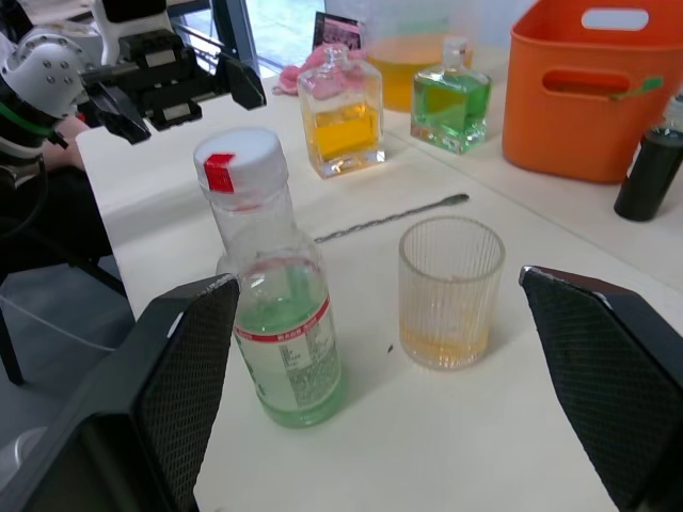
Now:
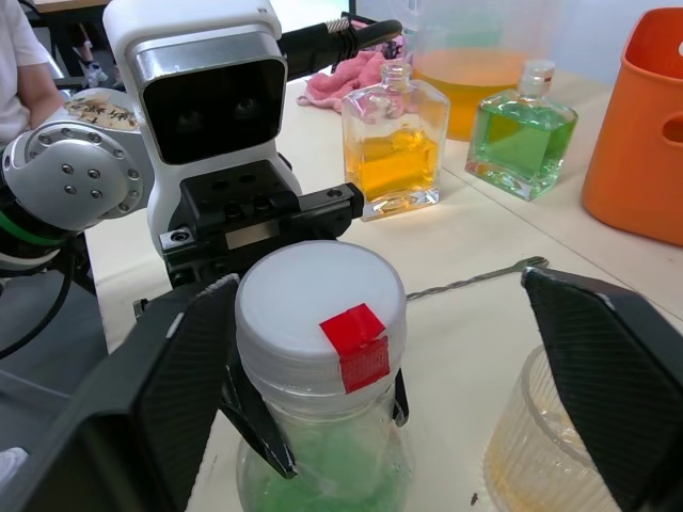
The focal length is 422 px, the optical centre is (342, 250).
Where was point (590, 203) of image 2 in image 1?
[507, 151]
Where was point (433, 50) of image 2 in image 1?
[379, 37]
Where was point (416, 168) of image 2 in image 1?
[364, 133]
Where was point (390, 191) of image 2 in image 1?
[344, 153]
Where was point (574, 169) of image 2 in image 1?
[500, 128]
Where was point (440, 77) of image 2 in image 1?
[387, 59]
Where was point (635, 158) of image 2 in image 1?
[529, 108]
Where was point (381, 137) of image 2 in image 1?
[330, 107]
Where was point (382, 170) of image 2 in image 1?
[334, 134]
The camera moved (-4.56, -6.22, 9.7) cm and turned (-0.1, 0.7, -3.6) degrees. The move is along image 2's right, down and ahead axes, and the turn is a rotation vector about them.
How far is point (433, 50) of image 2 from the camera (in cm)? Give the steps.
Match in image 1: (379, 37)
Lens distortion: small
Without the rotation = (379, 37) rotated by (0.1, -0.7, 3.6) degrees = (387, 39)
Parallax in x = 387 - 433 = -46 px
Pixels from centre = 387 - 342 = 45 px
Depth = (focal length * move right - pixels from centre * move ahead) / parallax = (422 * (-4.56) - 45 * 9.7) / (-46) = (-1924.32 - 436.5) / (-46) = -2360.82 / (-46) = 51.3 cm
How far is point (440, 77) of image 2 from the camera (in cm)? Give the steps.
Match in image 1: (387, 59)
Lens distortion: small
Without the rotation = (387, 59) rotated by (0.1, -0.7, 3.6) degrees = (394, 61)
Parallax in x = 394 - 440 = -46 px
Pixels from centre = 394 - 342 = 52 px
Depth = (focal length * move right - pixels from centre * move ahead) / parallax = (422 * (-4.56) - 52 * 9.7) / (-46) = (-1924.32 - 504.4) / (-46) = -2428.72 / (-46) = 52.8 cm
